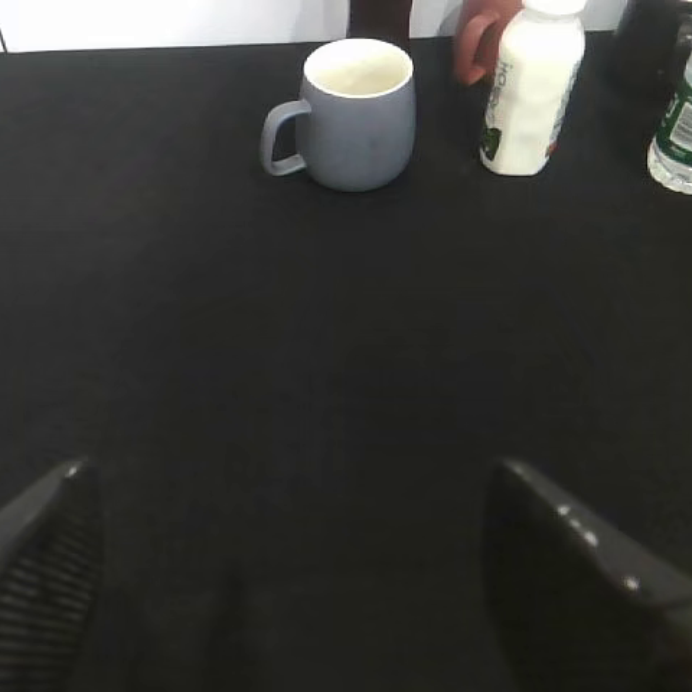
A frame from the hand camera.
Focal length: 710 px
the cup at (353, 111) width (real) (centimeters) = 8.6
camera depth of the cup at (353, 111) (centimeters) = 47.8
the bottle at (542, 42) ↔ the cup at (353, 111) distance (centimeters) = 13.0
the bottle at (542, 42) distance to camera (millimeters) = 470
